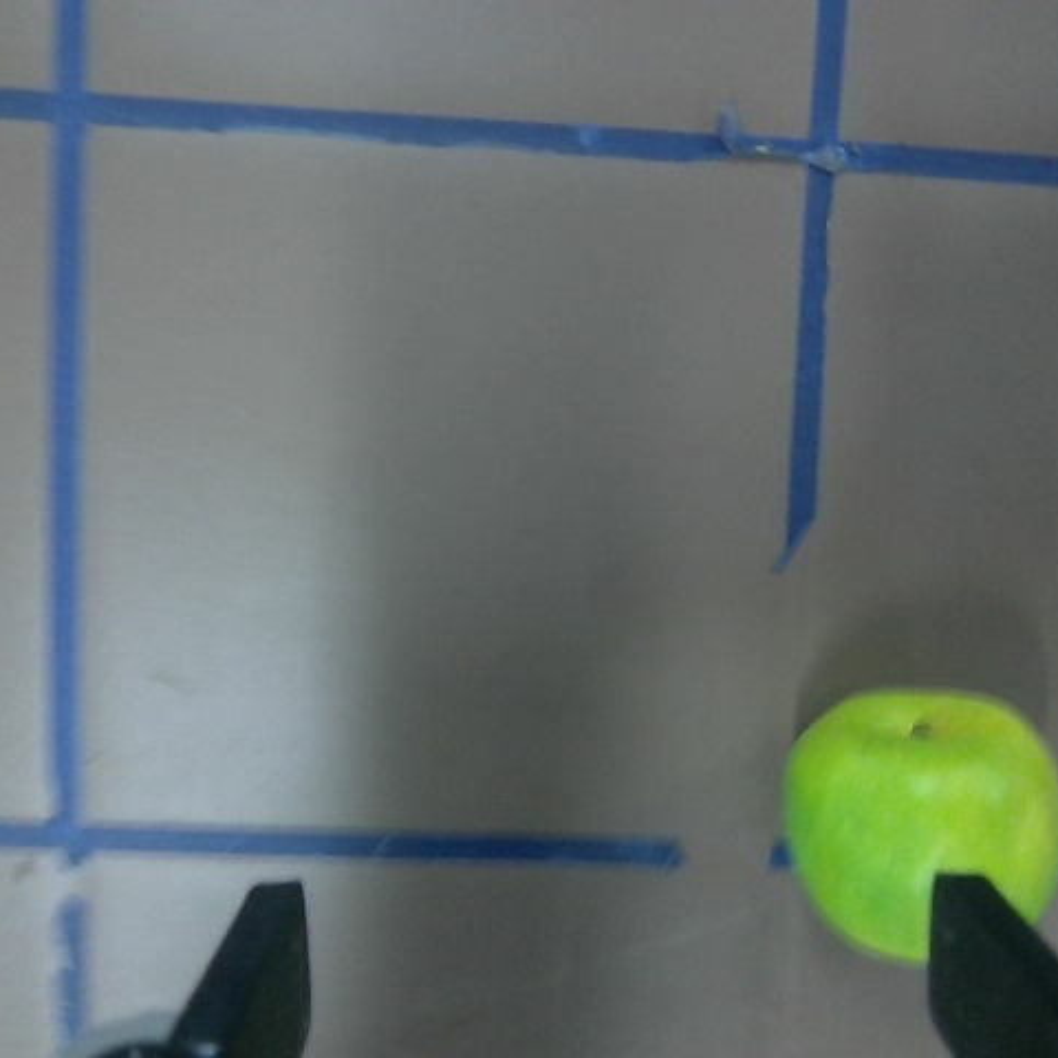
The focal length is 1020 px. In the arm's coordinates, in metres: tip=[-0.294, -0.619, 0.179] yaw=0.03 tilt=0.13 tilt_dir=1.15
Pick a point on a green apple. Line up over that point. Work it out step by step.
Green apple: at (911, 783)
Going straight down, the gripper lands at: (544, 703)
Error right in the image ≈ 0.100 m
Error up in the image ≈ -0.015 m
Image right, in the arm's axes = (cos(yaw), sin(yaw)) = (cos(0.03), sin(0.03)) = (1.000, 0.030)
Image up, in the arm's axes = (-sin(yaw), cos(yaw)) = (-0.030, 1.000)
Move = error right * image right + error up * image up = 0.100 * (1.000, 0.030) + (-0.015) * (-0.030, 1.000) = (0.100, -0.012) m
Goal = tip + move = (-0.294, -0.619) + (0.100, -0.012) = (-0.194, -0.631) m
Distance to move = sqrt(0.100^2 + (-0.012)^2) = 0.101 m
Lined up before the move (within 0.02 m)? 0.101 >= 0.02, so no
